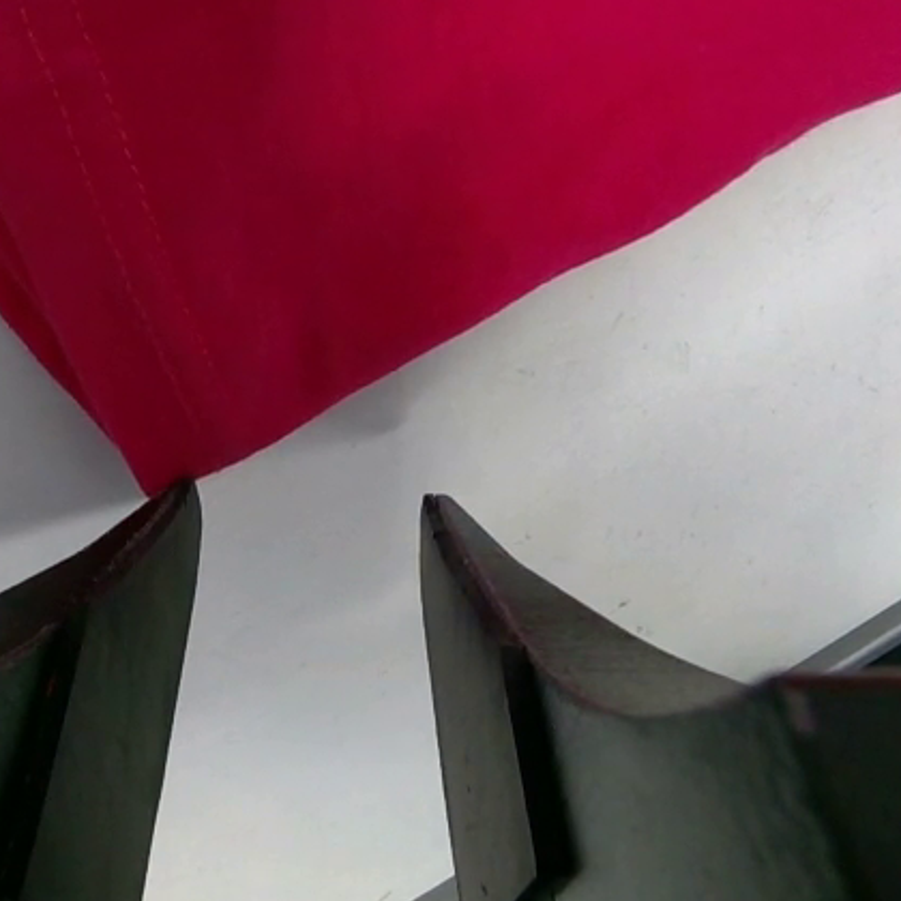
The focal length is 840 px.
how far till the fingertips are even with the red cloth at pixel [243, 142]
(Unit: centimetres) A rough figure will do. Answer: 3 cm
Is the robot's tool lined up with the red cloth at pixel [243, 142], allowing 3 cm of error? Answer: no
